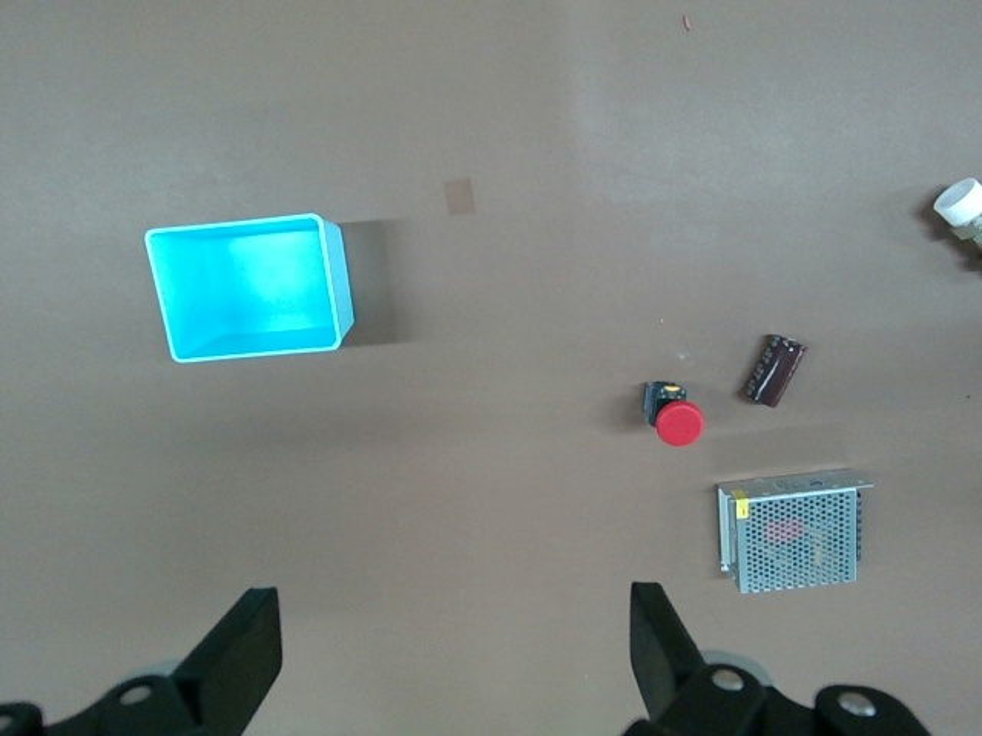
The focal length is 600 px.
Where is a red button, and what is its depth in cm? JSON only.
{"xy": [680, 422], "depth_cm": 48.7}
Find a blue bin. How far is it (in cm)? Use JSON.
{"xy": [250, 287], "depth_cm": 54.6}
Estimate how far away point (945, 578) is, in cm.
59.6
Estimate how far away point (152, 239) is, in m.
0.47
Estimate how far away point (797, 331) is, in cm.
53.9
